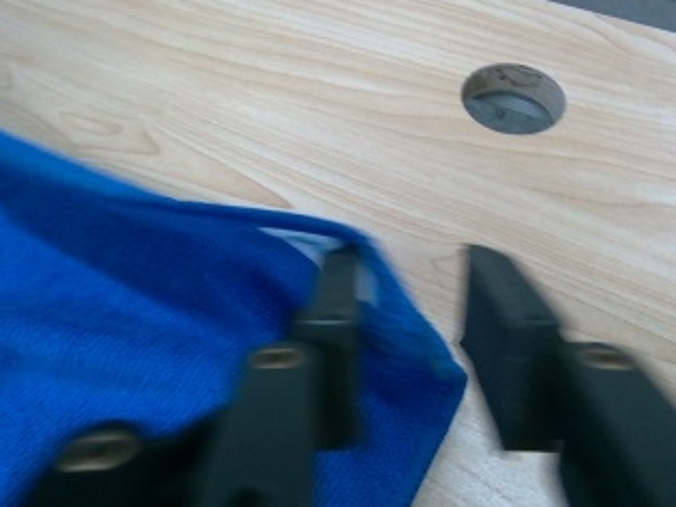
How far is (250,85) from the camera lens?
0.240 meters

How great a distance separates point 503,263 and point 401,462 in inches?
2.86

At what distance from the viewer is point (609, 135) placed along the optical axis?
20.5 cm

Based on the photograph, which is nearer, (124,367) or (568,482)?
(568,482)

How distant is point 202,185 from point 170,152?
0.089ft

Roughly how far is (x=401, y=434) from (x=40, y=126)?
223 mm

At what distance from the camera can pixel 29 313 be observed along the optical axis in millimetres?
181

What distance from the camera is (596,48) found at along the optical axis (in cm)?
23.4

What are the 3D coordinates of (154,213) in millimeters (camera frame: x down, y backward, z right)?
(-16, -191, -72)

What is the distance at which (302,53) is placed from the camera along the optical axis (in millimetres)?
250

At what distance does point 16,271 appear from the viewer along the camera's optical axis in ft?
0.643

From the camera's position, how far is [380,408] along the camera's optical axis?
14.2cm

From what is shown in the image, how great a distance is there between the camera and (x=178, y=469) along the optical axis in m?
0.064

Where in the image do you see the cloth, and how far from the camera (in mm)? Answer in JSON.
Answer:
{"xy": [74, 319], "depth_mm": 177}

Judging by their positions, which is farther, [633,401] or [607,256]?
[607,256]

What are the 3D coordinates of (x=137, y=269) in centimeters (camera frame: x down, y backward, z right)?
(0.6, -18.6, -7.6)

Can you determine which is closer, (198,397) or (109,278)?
(198,397)

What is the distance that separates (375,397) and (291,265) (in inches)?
2.22
